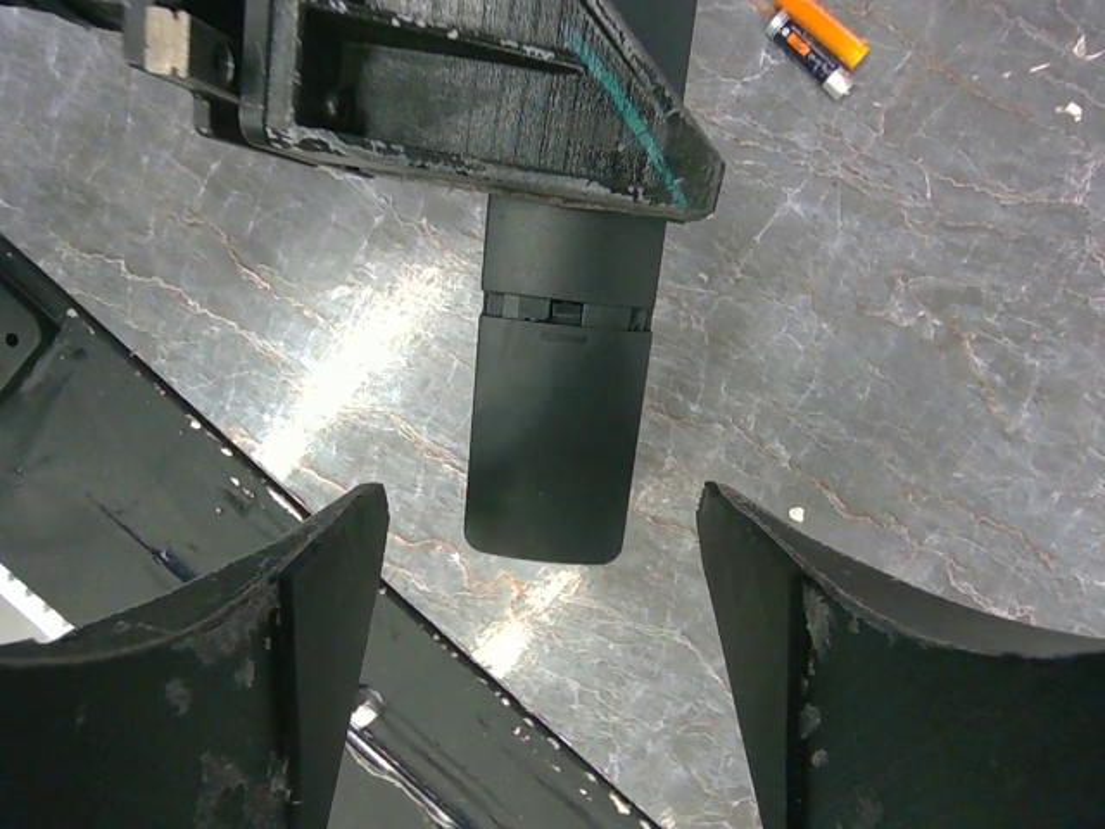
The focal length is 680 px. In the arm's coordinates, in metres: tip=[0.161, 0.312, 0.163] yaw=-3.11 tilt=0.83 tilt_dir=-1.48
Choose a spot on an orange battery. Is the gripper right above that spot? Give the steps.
Orange battery: at (834, 35)
Spot straight below the gripper: (540, 495)
Gap right in the picture ≈ 0.113 m
Gap up in the picture ≈ 0.165 m
Picture right, in the arm's axes = (cos(yaw), sin(yaw)) = (cos(-3.11), sin(-3.11)) = (-1.000, -0.032)
Picture up, in the arm's axes = (-sin(yaw), cos(yaw)) = (0.032, -1.000)
Move = gap right * picture right + gap up * picture up = 0.113 * (-1.000, -0.032) + 0.165 * (0.032, -1.000) = (-0.108, -0.169) m
Goal = tip + move = (0.161, 0.312) + (-0.108, -0.169) = (0.053, 0.143) m
Length of the move = sqrt((-0.108)^2 + (-0.169)^2) = 0.201 m
Lined up (within 0.02 m)? 0.201 >= 0.02, so no
